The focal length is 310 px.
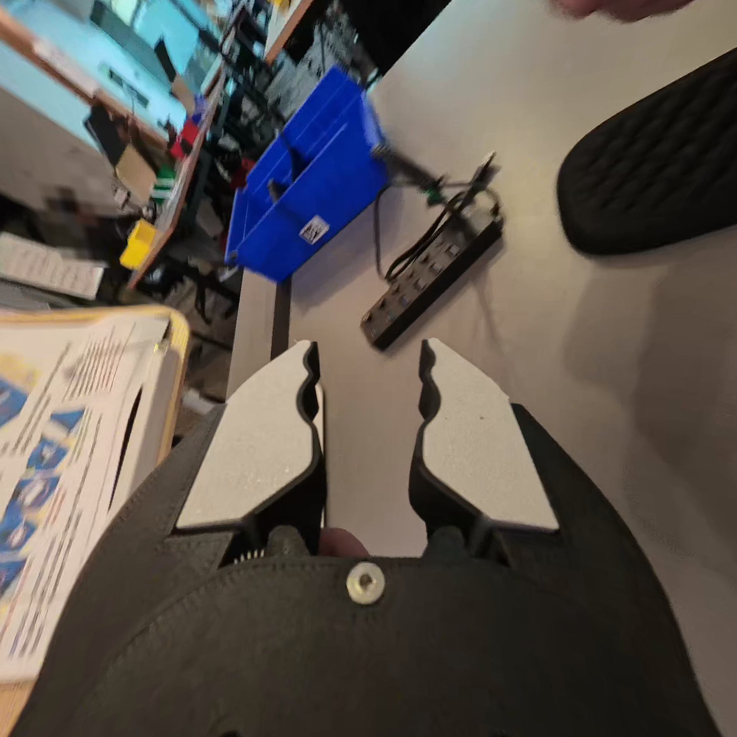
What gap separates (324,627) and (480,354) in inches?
10.16

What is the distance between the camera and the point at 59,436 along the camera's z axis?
0.867 feet

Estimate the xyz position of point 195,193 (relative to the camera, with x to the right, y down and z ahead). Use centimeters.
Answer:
(-126.3, -128.0, 225.9)

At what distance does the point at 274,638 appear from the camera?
0.04 metres

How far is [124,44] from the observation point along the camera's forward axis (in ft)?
15.68

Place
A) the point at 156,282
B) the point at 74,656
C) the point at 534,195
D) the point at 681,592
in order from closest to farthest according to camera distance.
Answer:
the point at 74,656
the point at 681,592
the point at 534,195
the point at 156,282

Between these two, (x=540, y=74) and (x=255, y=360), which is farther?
(x=255, y=360)

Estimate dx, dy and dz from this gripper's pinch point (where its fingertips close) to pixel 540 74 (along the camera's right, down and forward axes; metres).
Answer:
(0.186, -0.308, 0.193)

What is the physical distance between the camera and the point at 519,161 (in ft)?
1.03

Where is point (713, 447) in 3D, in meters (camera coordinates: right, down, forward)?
(0.188, 0.043, 0.168)

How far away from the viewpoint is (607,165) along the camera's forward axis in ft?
0.78

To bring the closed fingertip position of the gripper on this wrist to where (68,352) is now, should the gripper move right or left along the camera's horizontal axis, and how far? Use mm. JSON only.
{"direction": "left", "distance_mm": 301}

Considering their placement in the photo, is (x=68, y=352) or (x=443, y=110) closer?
(x=68, y=352)

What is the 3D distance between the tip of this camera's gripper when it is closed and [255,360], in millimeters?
459

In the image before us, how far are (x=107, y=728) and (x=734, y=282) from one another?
304 millimetres

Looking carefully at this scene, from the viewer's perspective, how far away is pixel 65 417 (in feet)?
0.90

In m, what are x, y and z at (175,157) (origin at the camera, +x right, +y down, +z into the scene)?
(-1.770, -1.935, 2.832)

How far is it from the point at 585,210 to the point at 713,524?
0.22 meters

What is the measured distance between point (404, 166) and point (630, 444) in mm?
238

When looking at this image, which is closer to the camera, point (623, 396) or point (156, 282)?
point (623, 396)

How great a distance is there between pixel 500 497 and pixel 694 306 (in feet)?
0.74

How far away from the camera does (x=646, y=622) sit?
1.89 inches

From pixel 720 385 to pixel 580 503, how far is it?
0.19m

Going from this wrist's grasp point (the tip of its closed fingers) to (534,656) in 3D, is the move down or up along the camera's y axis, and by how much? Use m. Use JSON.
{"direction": "down", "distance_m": 0.050}

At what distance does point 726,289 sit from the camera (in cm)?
18.5

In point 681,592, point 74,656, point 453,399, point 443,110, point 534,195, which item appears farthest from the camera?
point 443,110

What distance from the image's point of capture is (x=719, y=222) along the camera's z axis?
19.1cm
